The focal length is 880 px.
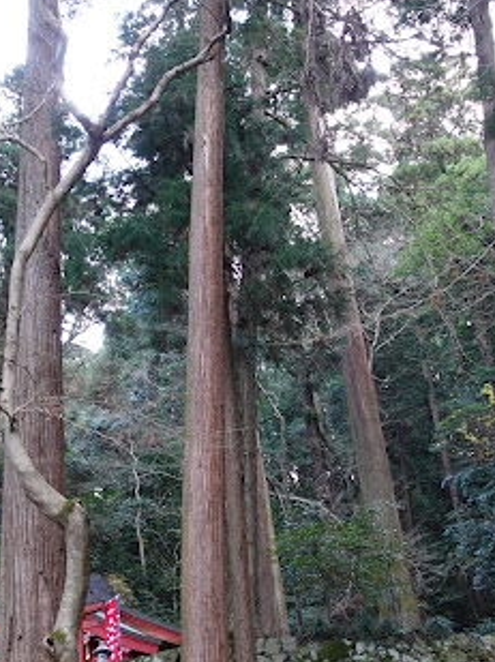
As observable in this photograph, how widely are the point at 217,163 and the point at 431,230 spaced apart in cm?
628

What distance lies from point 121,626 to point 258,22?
1069 centimetres

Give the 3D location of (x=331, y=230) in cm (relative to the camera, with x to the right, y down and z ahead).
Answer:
(129, -159, 1421)

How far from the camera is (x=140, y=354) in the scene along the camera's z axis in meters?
16.6

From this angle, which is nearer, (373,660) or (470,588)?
(373,660)

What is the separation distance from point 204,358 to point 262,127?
432 cm

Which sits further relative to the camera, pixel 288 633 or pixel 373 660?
pixel 288 633

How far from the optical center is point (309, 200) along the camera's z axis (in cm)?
1374

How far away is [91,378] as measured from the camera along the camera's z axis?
1314 cm

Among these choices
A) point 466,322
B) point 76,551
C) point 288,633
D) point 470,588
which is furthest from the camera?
point 470,588

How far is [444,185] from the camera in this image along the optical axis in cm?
1431

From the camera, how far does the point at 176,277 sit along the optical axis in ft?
34.7

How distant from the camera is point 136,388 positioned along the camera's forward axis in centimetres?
1439

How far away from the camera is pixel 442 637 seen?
11131 mm

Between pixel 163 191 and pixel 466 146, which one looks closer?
pixel 163 191

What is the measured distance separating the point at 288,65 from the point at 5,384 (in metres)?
6.88

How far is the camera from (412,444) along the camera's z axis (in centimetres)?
2151

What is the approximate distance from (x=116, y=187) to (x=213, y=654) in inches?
248

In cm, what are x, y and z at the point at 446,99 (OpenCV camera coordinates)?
(278, -327, 1293)

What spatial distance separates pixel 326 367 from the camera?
45.4 ft

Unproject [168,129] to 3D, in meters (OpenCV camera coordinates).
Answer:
(-0.96, -2.43, 10.62)

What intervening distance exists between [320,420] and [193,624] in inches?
477

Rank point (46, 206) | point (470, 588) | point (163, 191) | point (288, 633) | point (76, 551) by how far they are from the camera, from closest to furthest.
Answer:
point (76, 551)
point (46, 206)
point (163, 191)
point (288, 633)
point (470, 588)
